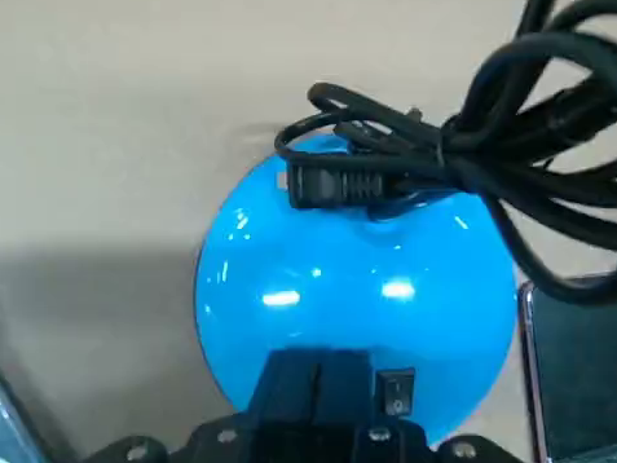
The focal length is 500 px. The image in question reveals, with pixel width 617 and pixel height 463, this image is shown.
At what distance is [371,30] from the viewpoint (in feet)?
0.751

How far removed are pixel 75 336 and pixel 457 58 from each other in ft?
0.674

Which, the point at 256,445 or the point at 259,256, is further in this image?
the point at 259,256

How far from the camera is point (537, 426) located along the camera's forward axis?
22.3 cm

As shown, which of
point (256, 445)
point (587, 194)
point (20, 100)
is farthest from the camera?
point (20, 100)

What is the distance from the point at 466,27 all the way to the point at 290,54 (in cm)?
8.9

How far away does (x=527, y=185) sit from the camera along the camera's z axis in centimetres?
9.4

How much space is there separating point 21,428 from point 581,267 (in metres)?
0.247

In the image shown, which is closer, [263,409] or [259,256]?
[263,409]

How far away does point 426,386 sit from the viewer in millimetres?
208

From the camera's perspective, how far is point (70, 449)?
0.634ft

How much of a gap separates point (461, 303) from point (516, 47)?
161 millimetres

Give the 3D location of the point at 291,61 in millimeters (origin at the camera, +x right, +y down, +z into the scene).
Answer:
(-7, -75, 221)

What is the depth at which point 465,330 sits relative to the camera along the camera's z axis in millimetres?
214

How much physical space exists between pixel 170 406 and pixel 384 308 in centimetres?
9.4

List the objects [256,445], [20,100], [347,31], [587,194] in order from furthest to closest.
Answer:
[347,31] > [20,100] > [256,445] > [587,194]

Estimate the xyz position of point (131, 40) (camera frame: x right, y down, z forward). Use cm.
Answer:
(-7.2, -7.9, 21.0)

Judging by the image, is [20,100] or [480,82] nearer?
[480,82]

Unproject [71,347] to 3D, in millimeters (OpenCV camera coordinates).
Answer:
(-89, 44, 196)

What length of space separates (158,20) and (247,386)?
0.507 ft

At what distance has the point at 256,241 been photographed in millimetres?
203

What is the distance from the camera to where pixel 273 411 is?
0.116m

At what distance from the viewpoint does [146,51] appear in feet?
0.691
